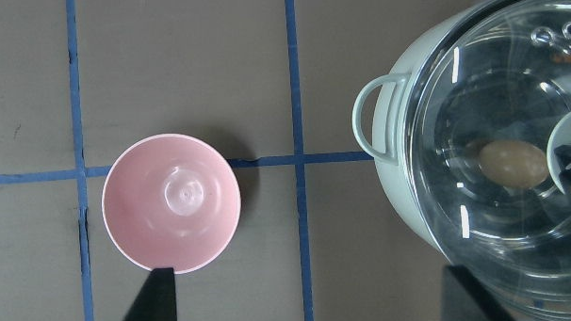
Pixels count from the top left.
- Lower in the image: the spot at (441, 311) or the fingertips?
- The spot at (441, 311) is lower in the image.
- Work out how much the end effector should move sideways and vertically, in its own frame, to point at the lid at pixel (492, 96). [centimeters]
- The sideways and vertical offset from the gripper's axis to the lid at pixel (492, 96) is 19.0 cm to the right and 5.4 cm up.
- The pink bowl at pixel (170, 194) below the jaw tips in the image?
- Nope.
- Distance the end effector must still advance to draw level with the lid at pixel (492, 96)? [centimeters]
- Along the gripper's pointing direction, the lid at pixel (492, 96) lies ahead of the fingertips by 24.6 cm.
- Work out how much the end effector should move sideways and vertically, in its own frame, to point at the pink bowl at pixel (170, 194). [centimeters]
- The in-plane displacement from the gripper axis to the pink bowl at pixel (170, 194) amounts to 12.1 cm to the left and 5.3 cm down.
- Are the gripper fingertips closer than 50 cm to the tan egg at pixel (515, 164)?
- Yep
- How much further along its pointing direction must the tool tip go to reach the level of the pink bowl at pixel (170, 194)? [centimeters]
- Moving straight along its axis, the tool tip reaches the level of the pink bowl at pixel (170, 194) after 30.0 cm.
